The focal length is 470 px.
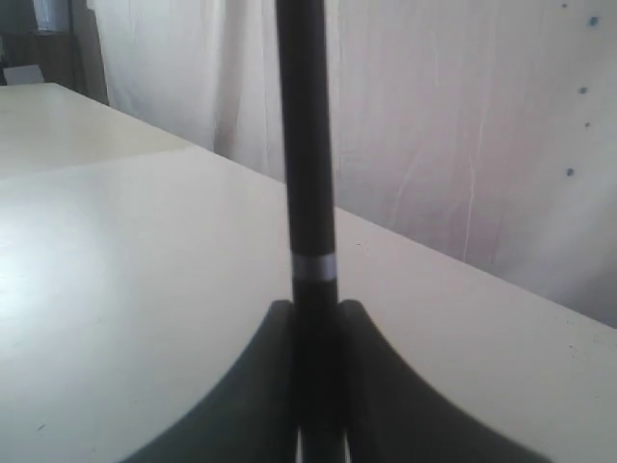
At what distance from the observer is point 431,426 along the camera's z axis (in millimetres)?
66

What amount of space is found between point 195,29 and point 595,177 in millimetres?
1147

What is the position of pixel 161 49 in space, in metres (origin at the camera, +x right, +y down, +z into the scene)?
(-0.490, -0.543, 1.605)

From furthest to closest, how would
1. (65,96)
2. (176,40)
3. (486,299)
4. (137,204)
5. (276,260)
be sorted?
(65,96), (176,40), (137,204), (276,260), (486,299)

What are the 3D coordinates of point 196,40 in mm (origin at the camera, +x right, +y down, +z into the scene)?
(-326, -502, 1400)

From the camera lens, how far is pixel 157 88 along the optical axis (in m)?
1.71

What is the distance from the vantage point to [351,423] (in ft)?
0.31

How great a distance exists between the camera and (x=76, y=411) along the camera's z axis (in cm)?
43.9

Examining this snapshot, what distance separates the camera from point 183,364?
49.8cm

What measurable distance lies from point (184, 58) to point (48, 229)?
2.760ft

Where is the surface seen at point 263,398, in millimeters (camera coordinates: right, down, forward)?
(-7, 30, 75)

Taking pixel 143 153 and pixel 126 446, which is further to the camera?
pixel 143 153

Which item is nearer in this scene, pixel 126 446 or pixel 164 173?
pixel 126 446

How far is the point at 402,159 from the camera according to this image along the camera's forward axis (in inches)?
34.56

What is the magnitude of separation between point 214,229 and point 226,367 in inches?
14.07

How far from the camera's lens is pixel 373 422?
0.226 feet

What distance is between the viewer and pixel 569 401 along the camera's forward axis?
0.45m

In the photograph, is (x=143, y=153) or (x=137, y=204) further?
(x=143, y=153)

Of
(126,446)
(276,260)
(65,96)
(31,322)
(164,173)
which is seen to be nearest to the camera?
(126,446)

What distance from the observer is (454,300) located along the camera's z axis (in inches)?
24.16

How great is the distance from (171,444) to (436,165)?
31.56 inches

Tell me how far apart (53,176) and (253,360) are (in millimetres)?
1146

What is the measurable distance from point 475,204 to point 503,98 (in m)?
0.17
